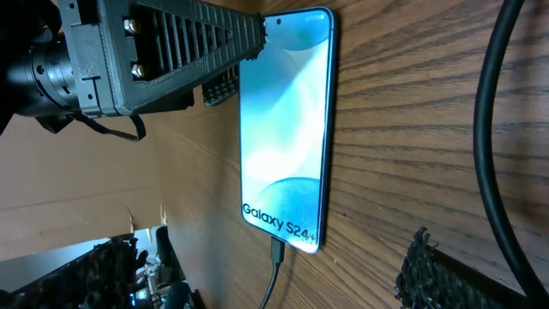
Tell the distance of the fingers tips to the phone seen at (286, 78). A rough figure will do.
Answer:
About 121 mm
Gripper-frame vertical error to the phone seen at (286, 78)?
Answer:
Up 40 mm
